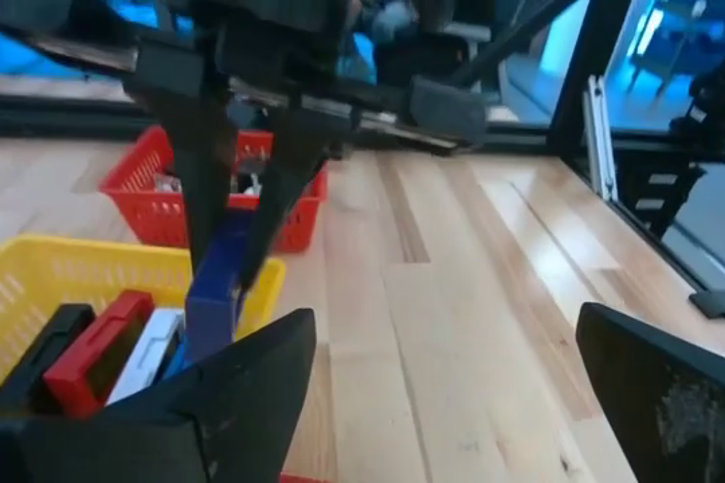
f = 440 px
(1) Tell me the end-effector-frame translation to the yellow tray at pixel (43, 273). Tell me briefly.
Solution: Shift 216mm left, 41mm down and 123mm forward.
